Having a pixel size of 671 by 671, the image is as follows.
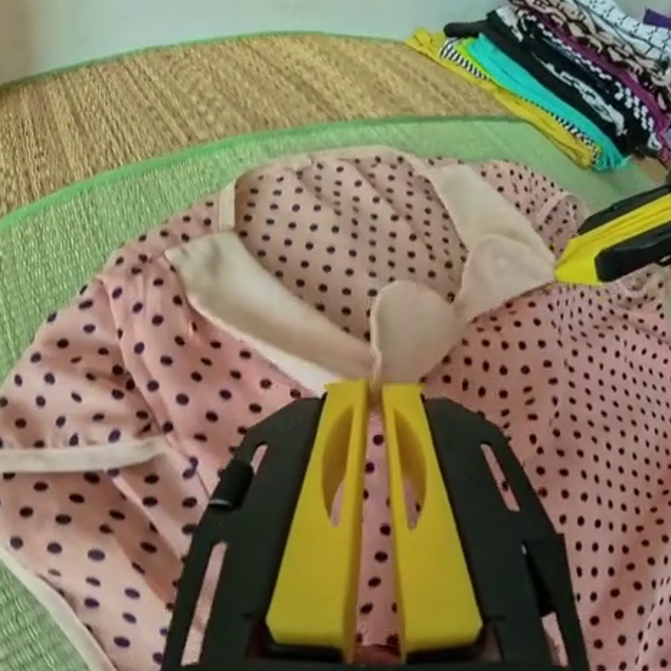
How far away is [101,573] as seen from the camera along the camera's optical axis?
0.513ft

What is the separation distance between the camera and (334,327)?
275mm

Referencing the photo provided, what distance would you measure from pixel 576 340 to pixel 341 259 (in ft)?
0.740

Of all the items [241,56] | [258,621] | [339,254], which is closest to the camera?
[258,621]

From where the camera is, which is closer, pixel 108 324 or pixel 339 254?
pixel 108 324

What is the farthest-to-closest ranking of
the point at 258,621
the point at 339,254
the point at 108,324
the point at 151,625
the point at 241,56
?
the point at 241,56
the point at 339,254
the point at 108,324
the point at 151,625
the point at 258,621

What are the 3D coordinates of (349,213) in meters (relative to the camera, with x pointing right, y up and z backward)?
(0.010, 0.106, -0.346)

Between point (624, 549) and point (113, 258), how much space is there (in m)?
0.431

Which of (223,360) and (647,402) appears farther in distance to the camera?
(647,402)

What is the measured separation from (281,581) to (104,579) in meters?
0.155

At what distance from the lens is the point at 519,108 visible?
653 mm

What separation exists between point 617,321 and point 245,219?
38.2cm

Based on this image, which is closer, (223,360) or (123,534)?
(123,534)

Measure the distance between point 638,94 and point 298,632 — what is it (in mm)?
815

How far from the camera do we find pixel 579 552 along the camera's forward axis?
223 mm

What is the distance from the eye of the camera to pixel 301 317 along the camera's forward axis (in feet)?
0.899

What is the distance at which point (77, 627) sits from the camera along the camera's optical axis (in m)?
0.143

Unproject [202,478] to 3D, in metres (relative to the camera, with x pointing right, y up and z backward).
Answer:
(-0.072, -0.074, -0.200)

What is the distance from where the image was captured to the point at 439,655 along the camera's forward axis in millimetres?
52

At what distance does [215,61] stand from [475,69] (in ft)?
1.561

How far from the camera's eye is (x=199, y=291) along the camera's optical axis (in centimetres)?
26.5

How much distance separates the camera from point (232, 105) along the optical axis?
0.422 metres

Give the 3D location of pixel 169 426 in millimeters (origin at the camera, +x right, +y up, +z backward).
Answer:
(-94, -48, -212)
